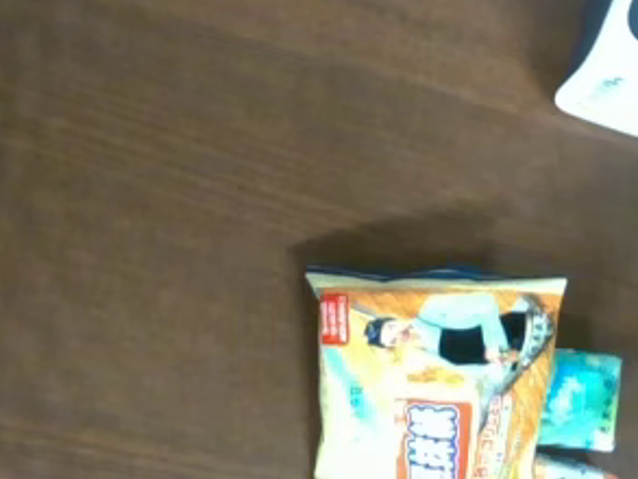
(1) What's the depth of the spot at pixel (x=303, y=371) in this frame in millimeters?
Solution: 407 mm
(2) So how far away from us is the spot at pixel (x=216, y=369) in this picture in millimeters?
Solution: 402 mm
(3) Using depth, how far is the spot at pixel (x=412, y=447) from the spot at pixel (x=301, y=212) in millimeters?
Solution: 148 mm
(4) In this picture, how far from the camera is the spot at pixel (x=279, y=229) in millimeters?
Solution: 415 mm
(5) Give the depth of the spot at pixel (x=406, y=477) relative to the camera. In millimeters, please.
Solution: 364 mm
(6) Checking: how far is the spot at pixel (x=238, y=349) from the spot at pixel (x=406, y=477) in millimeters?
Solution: 118 mm
